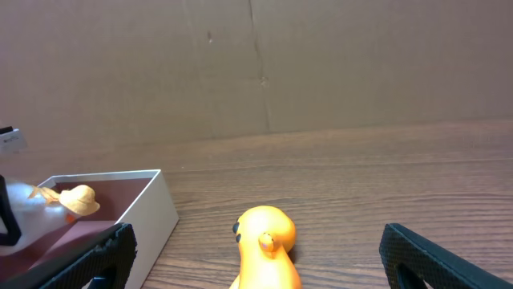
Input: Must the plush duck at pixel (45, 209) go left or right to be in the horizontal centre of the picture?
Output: right
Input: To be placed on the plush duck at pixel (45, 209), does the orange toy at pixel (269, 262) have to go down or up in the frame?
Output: up
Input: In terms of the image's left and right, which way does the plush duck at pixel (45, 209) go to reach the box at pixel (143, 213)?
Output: right
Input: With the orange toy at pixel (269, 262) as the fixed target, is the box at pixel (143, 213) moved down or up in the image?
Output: down
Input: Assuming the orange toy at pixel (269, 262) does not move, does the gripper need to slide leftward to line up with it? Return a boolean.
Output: false
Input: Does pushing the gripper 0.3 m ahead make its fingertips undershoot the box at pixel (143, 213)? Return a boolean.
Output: false
